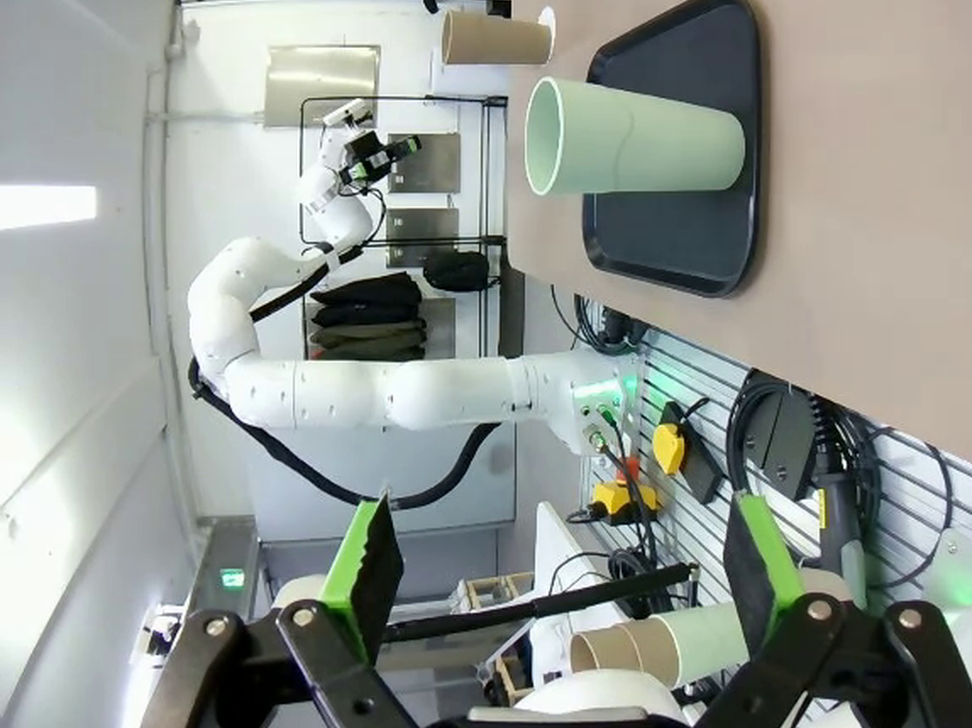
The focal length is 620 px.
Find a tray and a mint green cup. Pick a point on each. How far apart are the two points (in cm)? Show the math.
Tray: pixel (690, 241), depth ~ 54.5 cm
Mint green cup: pixel (596, 139), depth ~ 40.5 cm
Difference across the image ~ 10.8 cm
Depth difference = 54.5 - 40.5 = 14.0 cm
Straight-line distance = sqrt(difference across the image**2 + depth difference**2) = sqrt(10.8**2 + 14.0**2) = 17.7 cm
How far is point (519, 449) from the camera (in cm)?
452.2
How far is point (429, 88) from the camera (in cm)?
410.3
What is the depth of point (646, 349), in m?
0.941
